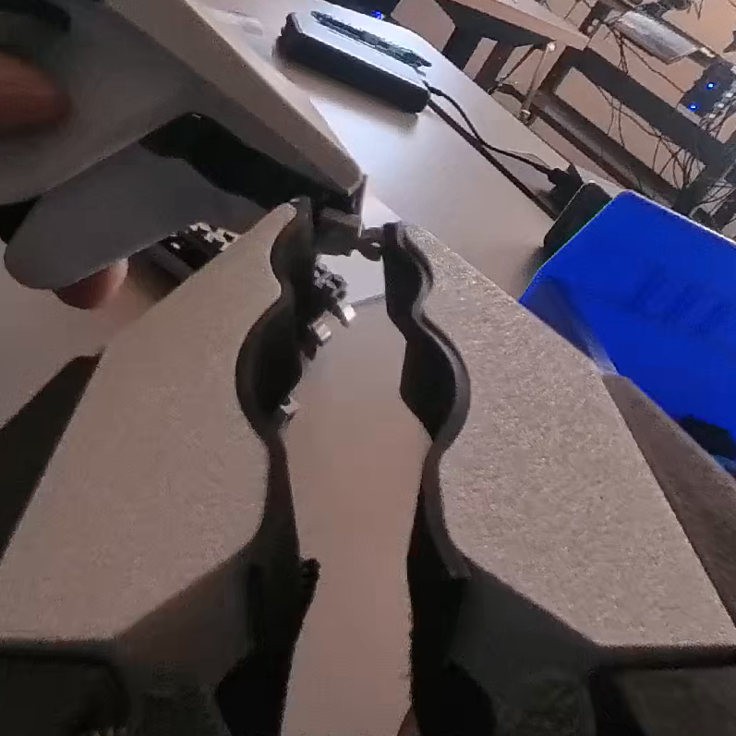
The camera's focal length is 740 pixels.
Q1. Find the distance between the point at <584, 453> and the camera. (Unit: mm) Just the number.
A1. 86

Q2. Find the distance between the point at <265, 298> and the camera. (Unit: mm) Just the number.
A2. 107

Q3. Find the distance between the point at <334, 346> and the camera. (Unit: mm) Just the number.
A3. 318

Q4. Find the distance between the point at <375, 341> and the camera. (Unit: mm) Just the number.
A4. 336

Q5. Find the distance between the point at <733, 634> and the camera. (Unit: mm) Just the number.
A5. 69

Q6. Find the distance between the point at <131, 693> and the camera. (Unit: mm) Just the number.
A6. 66

